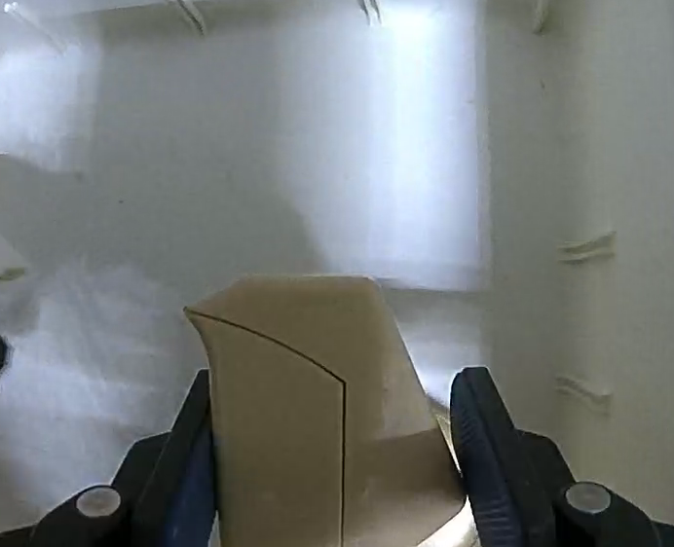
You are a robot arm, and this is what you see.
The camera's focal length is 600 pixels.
What's the depth to pixel x=256, y=204?
A. 9.2 centimeters
B. 4.8 centimeters
C. 17.8 centimeters
D. 34.4 centimeters
C. 17.8 centimeters
Is pixel x=518, y=72 farther from the camera than pixel x=47, y=132, or is it the other way around?
A. pixel x=518, y=72
B. pixel x=47, y=132
B. pixel x=47, y=132
How far back from the lens is pixel x=33, y=64?
A. 19.7 centimeters
B. 9.6 centimeters
A. 19.7 centimeters
